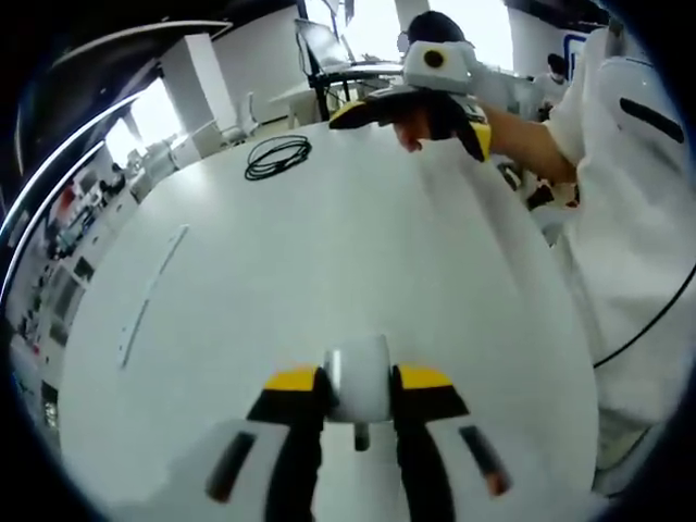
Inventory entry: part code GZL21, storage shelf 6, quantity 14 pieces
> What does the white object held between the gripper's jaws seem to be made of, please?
Probably white plastic
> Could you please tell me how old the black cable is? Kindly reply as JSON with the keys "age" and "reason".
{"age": null, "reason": "The cable's age can't be told from the photo."}
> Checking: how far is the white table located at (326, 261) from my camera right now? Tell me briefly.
0.24 metres or so.
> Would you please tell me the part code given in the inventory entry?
The part code in the inventory entry is GZL21.
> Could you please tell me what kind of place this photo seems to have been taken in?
It seems to be a bright indoor workspace, such as an office or a lab.
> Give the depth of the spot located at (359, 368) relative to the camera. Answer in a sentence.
It's roughly 0.11 metres from the lens.
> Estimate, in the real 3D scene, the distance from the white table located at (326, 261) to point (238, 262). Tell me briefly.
~0.12 metres
